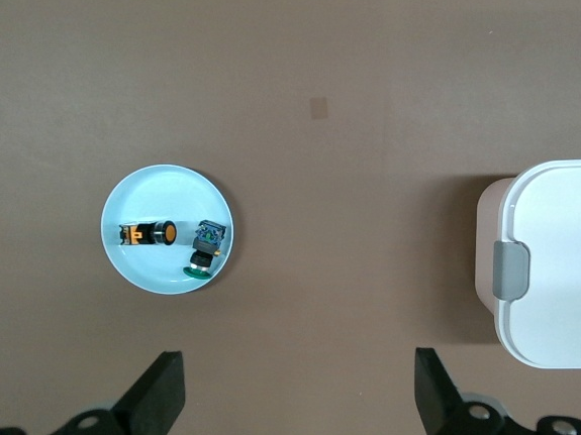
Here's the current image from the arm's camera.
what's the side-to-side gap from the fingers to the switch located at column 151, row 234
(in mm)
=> left: 230
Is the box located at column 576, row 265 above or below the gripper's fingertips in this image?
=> above
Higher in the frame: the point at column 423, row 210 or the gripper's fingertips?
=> the point at column 423, row 210
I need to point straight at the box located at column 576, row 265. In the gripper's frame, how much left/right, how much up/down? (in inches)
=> right: 11.2, then down: 0.9
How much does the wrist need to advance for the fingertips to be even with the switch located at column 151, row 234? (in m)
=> 0.368
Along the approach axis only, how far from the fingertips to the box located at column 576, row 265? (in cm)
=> 26.3
